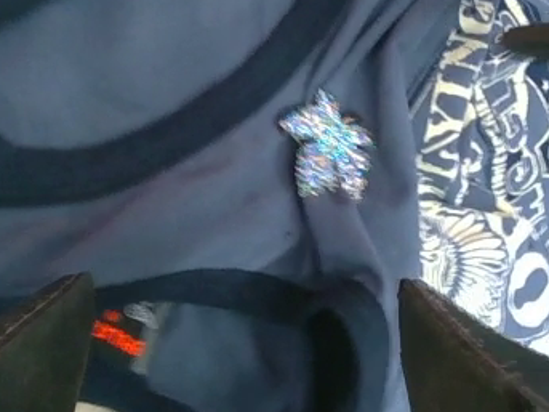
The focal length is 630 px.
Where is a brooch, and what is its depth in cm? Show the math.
Pixel: (328, 145)
Edges: (315, 97), (342, 192)
Apparent size = √((342 − 315)² + (192 − 97)²) = 99 px
Physical size ≈ 3.6 cm
Depth = focal length × physical size ÷ apparent size = 630 × 3.6 ÷ 99 = 22.9 cm
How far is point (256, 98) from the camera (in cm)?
21.8
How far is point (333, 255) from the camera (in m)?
0.217
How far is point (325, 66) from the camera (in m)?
0.230
